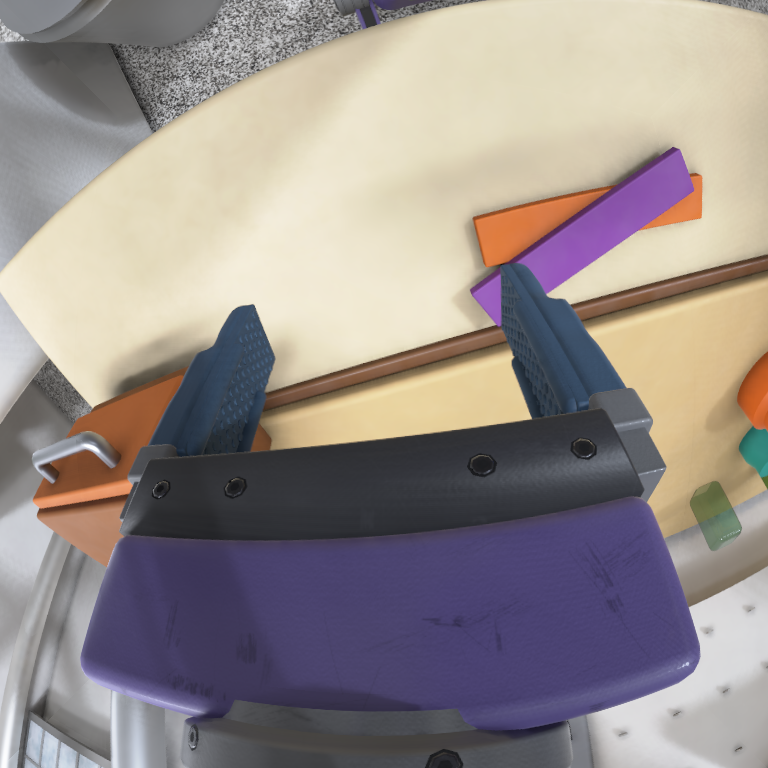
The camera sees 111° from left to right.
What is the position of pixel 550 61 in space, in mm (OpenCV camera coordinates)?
(138, -267, 230)

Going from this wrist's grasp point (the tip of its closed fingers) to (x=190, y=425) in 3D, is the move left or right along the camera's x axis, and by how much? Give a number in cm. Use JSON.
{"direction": "left", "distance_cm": 5.0}

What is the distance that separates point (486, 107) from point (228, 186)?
232 mm

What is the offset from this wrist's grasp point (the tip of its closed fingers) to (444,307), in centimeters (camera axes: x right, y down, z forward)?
(6.3, -5.0, 24.2)

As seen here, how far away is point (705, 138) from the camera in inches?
9.89

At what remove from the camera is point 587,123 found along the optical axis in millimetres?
264

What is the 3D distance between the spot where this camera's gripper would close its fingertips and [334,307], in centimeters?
24.9

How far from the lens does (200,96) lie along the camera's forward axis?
836mm

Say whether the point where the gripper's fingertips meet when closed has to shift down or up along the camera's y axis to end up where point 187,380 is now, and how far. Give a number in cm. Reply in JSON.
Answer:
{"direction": "down", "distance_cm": 2.7}

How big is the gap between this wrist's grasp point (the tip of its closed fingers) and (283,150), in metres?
0.230

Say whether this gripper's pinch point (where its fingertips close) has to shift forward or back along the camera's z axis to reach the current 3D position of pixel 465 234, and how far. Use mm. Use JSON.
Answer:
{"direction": "forward", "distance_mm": 190}

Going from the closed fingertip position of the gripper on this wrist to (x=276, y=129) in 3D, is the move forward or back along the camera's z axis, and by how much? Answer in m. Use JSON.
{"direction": "forward", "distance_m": 0.121}

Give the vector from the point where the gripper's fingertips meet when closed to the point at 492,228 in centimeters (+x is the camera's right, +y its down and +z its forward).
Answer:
(9.9, -11.1, 17.4)

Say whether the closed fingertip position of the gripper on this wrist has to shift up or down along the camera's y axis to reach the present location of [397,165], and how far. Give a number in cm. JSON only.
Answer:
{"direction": "up", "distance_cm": 15.7}

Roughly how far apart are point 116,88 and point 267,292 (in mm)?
1011

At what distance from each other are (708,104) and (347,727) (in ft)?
1.625

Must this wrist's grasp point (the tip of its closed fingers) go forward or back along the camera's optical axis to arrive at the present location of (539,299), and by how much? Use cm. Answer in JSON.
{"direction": "back", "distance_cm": 3.8}

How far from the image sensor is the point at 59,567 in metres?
1.154

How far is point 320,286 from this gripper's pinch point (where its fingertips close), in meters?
0.240

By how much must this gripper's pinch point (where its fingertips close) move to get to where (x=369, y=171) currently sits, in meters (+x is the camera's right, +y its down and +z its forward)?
(-0.011, -0.152, 0.150)
